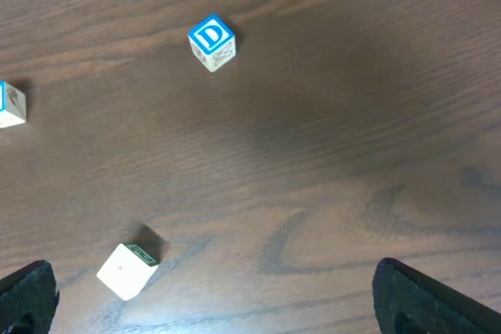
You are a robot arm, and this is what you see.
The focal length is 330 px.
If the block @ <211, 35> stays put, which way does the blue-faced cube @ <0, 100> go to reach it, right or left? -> right
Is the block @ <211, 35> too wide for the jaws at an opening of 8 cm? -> nope
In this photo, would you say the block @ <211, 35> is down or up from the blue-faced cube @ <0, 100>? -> up
